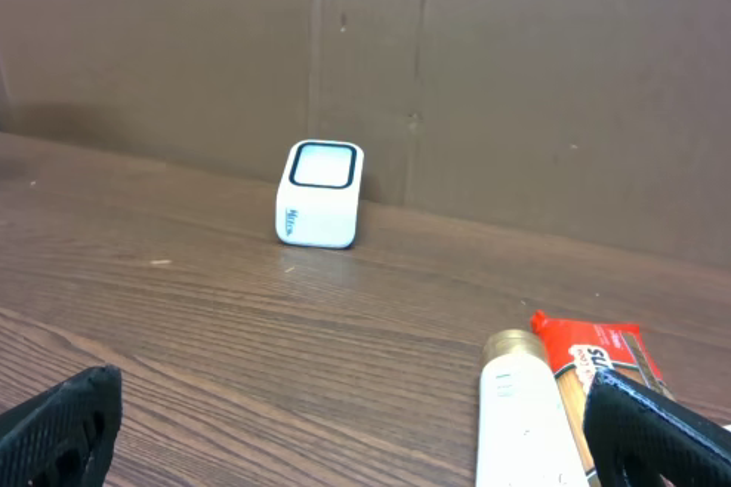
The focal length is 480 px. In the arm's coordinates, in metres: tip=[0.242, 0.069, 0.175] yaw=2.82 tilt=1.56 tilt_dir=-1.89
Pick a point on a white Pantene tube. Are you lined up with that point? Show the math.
White Pantene tube: at (527, 455)
Going straight down, the gripper lands: below the image
Error right in the image ≈ 0.102 m
Error up in the image ≈ 0.106 m
Image right, in the arm's axes = (cos(yaw), sin(yaw)) = (cos(2.82), sin(2.82)) = (-0.949, 0.316)
Image up, in the arm's axes = (-sin(yaw), cos(yaw)) = (-0.316, -0.949)
Move = error right × image right + error up × image up = 0.102 × (-0.949, 0.316) + 0.106 × (-0.316, -0.949) = (-0.130, -0.068) m
New position = tip + move = (0.242, 0.069) + (-0.130, -0.068) = (0.112, 0.001) m
Length of the move = √((-0.130)² + (-0.068)²) = 0.147 m
Lined up (within 0.02 m)? 0.147 ≥ 0.02, so no
